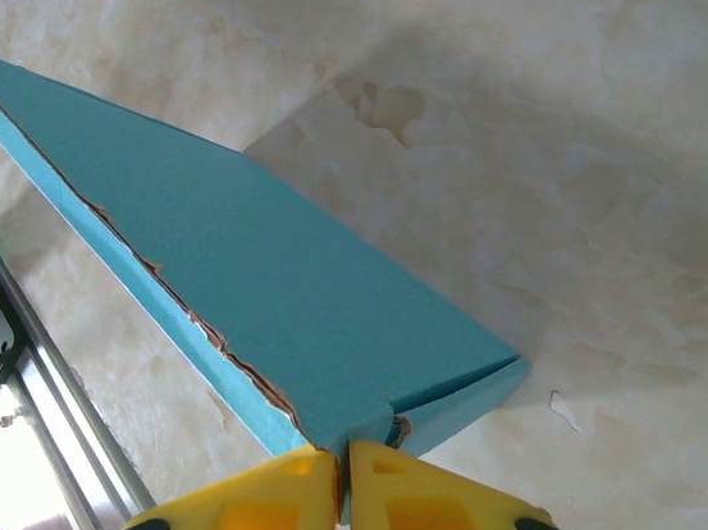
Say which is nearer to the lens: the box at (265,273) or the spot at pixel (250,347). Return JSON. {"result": "spot at pixel (250,347)"}
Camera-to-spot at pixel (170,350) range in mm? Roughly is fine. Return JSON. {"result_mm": 316}
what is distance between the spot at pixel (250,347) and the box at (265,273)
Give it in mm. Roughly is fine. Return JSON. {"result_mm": 44}
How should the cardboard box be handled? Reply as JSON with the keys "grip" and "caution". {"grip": "Hold it gently but firmly by a sturdy edge or corner.", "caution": "Avoid squeezing hard or pulling on the torn edge, as the cardboard could crush or rip further."}
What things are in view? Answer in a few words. Cardboard box, gripper fingers, metal frame, marbled surface
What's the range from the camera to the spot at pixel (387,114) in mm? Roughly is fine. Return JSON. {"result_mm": 258}
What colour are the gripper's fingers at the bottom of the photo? The gripper's fingers are yellow.
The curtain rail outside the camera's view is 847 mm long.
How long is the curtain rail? The curtain rail is 847 mm long.
